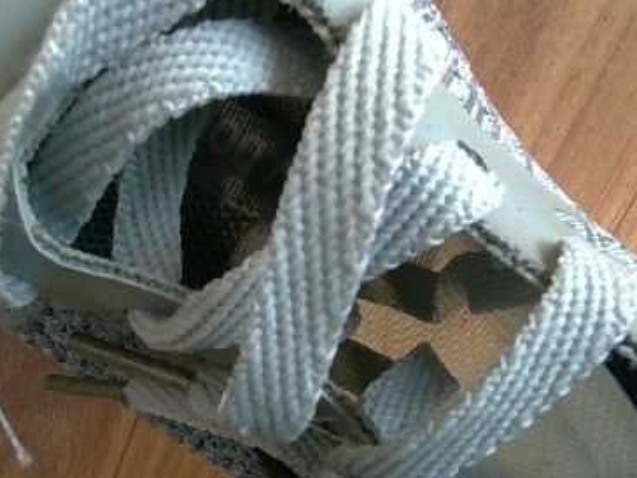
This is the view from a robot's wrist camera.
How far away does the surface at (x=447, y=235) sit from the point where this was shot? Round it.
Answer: 6 cm.
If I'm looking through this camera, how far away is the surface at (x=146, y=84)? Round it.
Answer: 6 cm.
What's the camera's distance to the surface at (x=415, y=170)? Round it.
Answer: 6 cm.
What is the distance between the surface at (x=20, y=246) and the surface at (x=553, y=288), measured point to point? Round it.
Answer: 5 cm.
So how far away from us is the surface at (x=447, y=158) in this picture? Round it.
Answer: 6 cm.
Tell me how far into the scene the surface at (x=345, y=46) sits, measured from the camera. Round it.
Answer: 6 cm.
